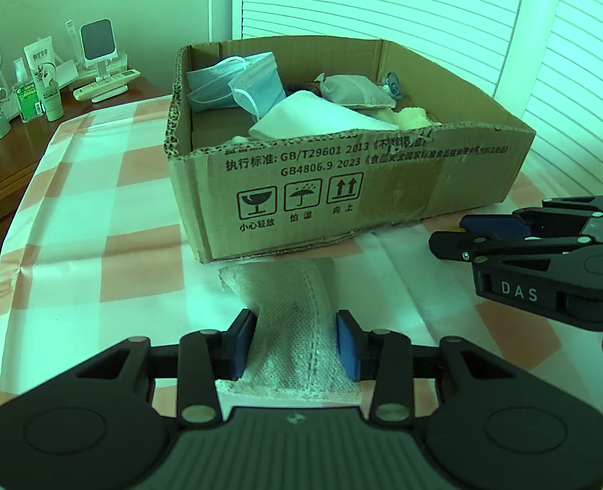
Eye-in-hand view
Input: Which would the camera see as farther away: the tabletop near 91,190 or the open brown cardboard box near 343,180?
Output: That would be the tabletop.
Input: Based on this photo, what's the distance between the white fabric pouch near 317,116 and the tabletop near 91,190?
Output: I get 19.5 cm.
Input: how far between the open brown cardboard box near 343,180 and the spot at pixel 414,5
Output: Looks like 46.8 cm.
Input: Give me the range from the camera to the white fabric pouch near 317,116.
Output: I'd say 24.4 cm.
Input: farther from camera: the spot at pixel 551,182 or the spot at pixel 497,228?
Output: It would be the spot at pixel 551,182.
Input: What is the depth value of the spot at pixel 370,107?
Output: Its depth is about 27.2 cm.
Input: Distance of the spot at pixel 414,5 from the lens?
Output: Close to 41.7 cm.
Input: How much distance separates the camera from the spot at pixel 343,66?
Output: It's 36.1 cm away.
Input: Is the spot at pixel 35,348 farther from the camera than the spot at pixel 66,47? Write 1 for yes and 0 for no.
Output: 0
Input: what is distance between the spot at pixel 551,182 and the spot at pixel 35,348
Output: They're about 47.4 cm apart.
